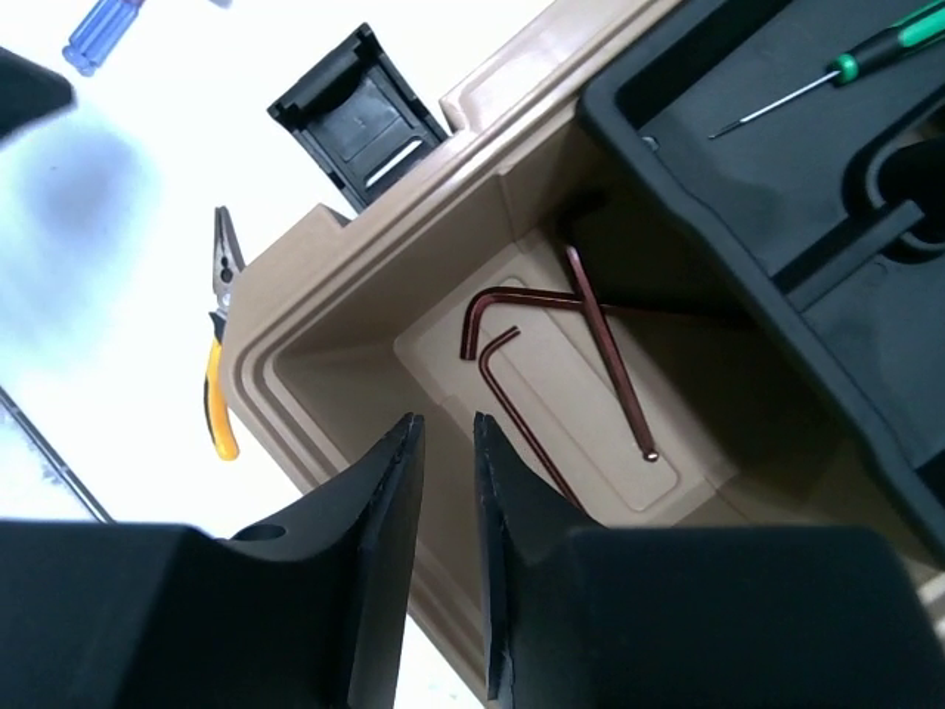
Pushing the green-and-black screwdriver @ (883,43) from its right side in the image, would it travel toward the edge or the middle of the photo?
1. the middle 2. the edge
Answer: 1
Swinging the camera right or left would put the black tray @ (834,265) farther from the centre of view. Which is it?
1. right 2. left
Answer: 2
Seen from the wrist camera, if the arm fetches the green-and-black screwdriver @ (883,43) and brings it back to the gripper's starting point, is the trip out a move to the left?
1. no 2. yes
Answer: 1
